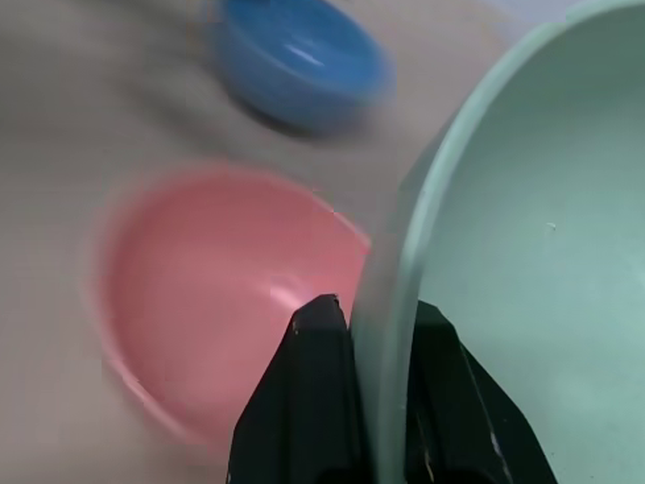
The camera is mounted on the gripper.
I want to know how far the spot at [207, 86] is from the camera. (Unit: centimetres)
Around 34.7 cm.

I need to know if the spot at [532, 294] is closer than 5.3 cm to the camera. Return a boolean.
False

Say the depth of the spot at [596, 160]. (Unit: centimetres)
12.2 cm.

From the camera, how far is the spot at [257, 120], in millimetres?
Close to 351 mm.

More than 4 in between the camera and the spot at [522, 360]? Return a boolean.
True

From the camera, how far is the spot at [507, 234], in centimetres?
11.8 cm from the camera.

